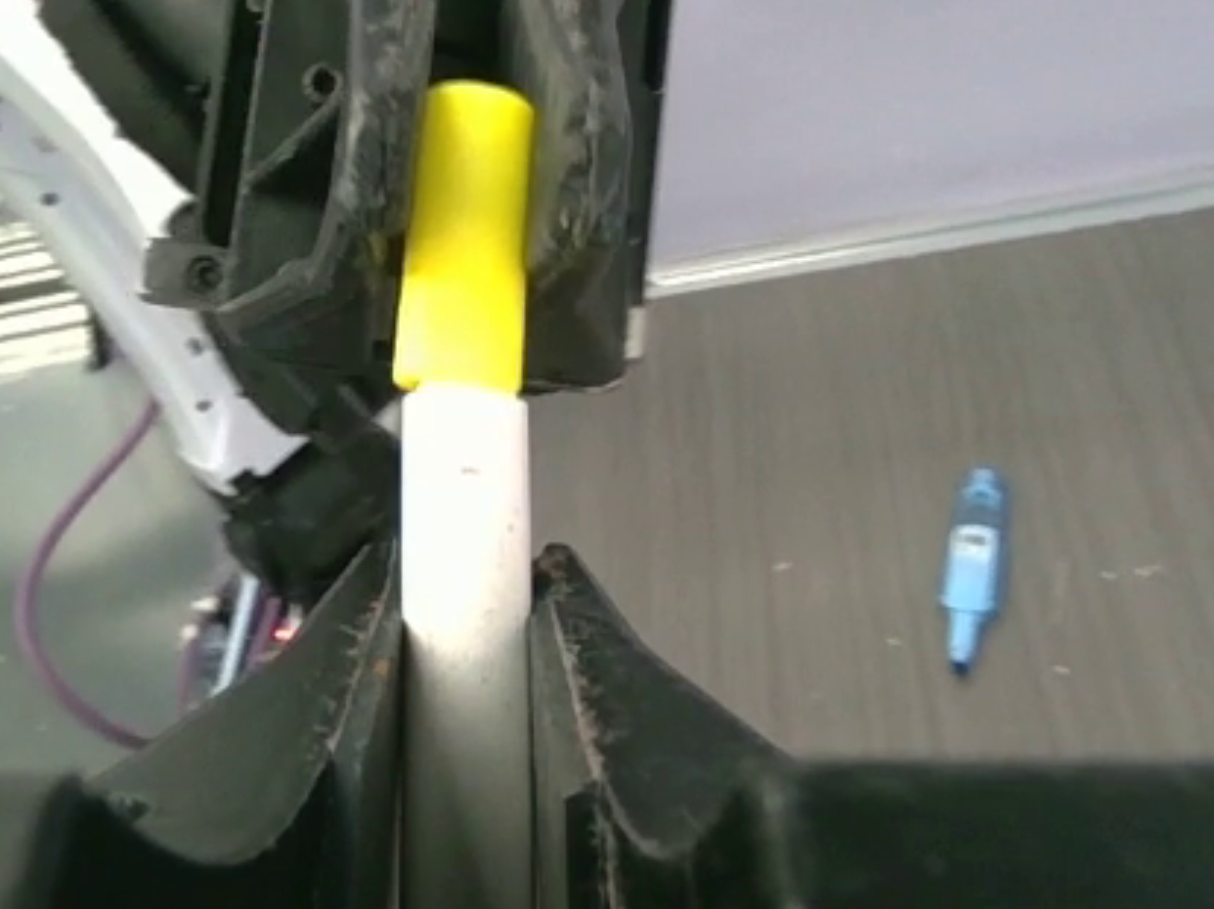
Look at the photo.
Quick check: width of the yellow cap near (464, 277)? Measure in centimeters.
1.3 cm
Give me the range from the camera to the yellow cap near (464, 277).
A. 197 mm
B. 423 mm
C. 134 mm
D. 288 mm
C. 134 mm
